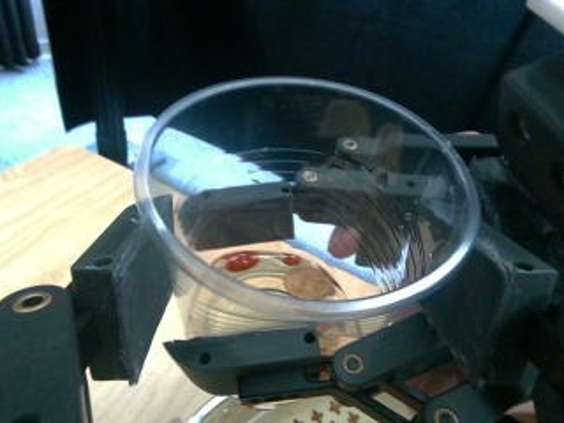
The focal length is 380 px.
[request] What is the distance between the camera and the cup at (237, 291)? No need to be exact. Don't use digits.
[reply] Three inches
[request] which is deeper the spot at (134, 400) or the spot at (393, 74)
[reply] The spot at (393, 74)
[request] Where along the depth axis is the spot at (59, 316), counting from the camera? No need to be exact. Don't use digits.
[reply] Two inches
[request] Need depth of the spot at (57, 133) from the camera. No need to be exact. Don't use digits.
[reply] Sixty-five inches
